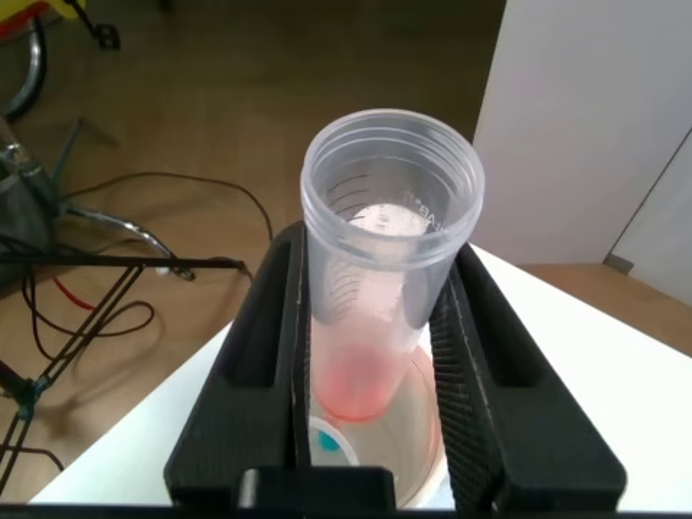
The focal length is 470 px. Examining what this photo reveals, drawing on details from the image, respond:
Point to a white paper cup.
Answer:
(423,447)

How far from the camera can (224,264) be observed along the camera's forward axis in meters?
1.195

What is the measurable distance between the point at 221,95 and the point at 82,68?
71.5 cm

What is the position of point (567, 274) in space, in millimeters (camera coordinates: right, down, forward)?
(545, 37, 1180)

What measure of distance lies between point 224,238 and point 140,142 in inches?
24.27

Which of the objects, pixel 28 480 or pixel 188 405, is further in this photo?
pixel 28 480

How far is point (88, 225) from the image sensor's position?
134.1cm

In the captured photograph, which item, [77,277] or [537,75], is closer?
[537,75]

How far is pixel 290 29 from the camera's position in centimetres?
214.2

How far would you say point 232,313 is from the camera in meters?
1.161

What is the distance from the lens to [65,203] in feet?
3.976

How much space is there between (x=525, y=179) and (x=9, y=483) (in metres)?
1.228

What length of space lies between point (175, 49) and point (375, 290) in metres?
2.325

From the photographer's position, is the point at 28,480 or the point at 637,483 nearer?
the point at 637,483

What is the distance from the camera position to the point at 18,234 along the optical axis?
114.3cm

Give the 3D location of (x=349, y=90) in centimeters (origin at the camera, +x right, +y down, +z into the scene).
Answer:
(1.2, -66.1, 181.9)

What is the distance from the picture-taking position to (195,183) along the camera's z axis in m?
1.497

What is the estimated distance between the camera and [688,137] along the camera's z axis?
0.908 metres
